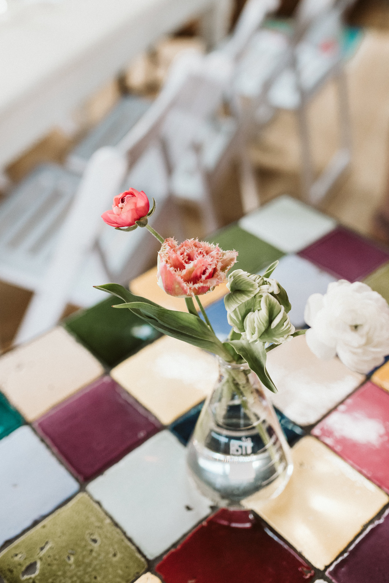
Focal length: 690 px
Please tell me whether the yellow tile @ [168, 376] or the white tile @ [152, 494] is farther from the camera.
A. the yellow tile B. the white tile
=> A.
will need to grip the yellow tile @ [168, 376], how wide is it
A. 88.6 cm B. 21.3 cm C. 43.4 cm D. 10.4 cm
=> D.
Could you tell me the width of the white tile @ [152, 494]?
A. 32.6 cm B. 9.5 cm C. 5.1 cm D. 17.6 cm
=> B.
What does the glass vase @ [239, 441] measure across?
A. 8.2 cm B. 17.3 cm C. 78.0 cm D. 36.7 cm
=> A.
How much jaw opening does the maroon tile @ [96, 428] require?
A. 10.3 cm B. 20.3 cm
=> A.
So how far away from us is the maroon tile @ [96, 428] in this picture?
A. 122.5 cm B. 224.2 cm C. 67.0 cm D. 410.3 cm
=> C.
